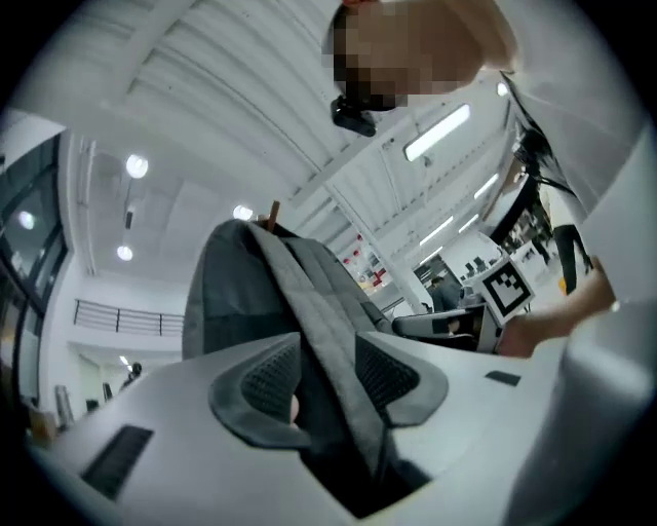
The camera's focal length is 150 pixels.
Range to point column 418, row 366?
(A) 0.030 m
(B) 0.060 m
(B) 0.060 m
